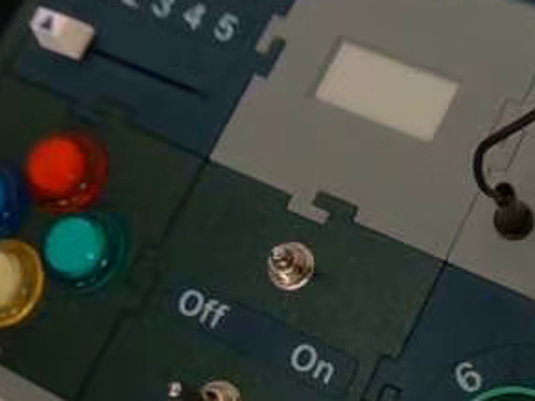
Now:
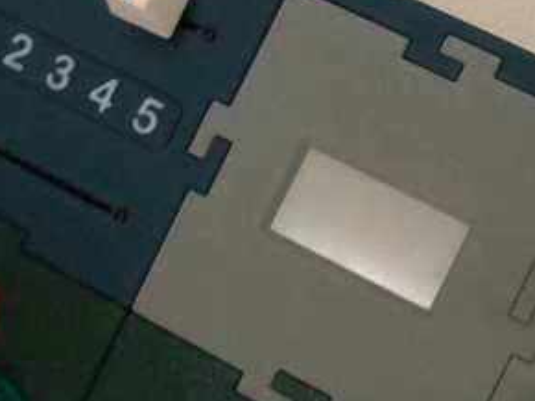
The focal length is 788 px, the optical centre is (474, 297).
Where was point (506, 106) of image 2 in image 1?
[483, 3]
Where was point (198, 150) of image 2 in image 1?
[261, 48]
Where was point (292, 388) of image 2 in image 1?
[329, 204]
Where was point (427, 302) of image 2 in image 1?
[428, 136]
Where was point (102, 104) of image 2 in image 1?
[193, 22]
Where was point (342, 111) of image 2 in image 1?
[366, 15]
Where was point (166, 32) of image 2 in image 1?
out of view
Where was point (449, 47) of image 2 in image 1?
out of view
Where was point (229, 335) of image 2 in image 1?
[282, 170]
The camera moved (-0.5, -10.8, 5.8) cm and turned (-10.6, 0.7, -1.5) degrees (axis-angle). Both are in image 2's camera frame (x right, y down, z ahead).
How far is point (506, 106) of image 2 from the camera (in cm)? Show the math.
Same point in image 1: (483, 3)
Lens distortion: small
Corrected for the turn = (483, 3) rotated by (10.6, -0.7, 1.5) degrees = (484, -177)
Disparity in y = -177 − 106 = -283 px
Pixels from centre = -177 − 297 = -474 px
Depth = (focal length × move down − pixels from centre × move ahead) / disparity = (788 × (-10.8) − (-474) × 5.8) / (-283) = (-8510.4 − (-2749.2)) / (-283) = -5761.2 / (-283) = 20.4 cm
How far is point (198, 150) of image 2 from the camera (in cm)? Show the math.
Same point in image 1: (261, 48)
Lens distortion: small
Corrected for the turn = (261, 48) rotated by (10.6, -0.7, 1.5) degrees = (242, -132)
Disparity in y = -132 − 150 = -282 px
Pixels from centre = -132 − 297 = -429 px
Depth = (focal length × move down − pixels from centre × move ahead) / disparity = (788 × (-10.8) − (-429) × 5.8) / (-282) = (-8510.4 − (-2488.2)) / (-282) = -6022.2 / (-282) = 21.4 cm
